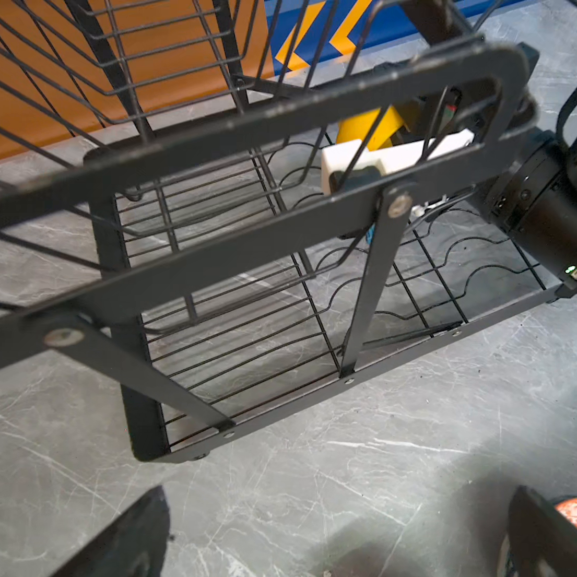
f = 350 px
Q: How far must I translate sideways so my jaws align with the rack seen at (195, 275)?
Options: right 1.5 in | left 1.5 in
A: left 1.5 in
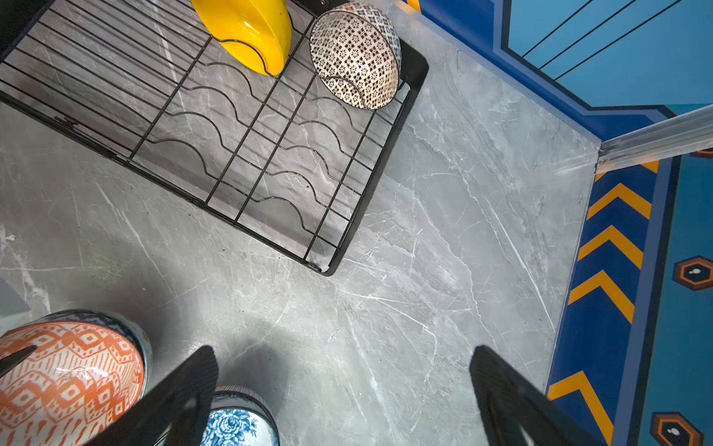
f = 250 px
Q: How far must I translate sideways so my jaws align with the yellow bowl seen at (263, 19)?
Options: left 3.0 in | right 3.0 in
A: left 3.0 in
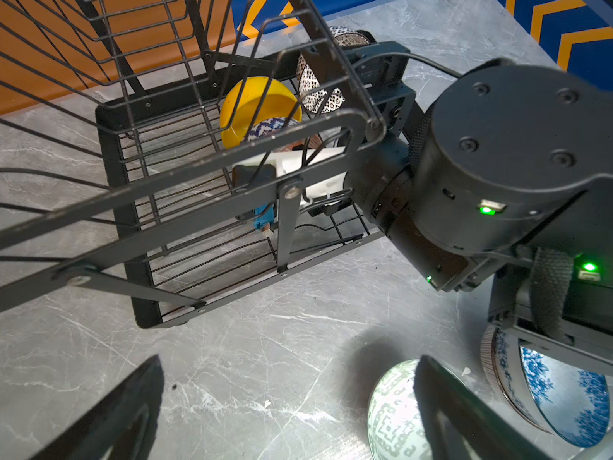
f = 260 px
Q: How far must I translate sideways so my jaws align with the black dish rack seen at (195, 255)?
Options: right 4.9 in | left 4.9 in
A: left 4.9 in
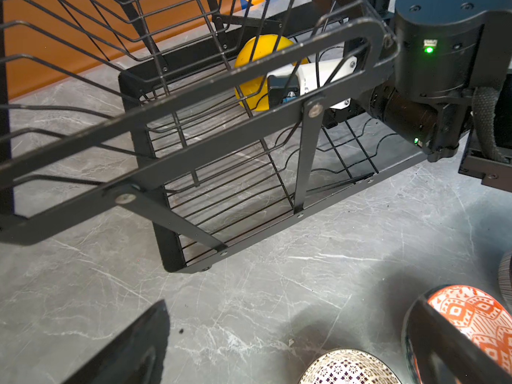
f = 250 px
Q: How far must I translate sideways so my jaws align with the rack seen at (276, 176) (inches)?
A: left 0.7 in
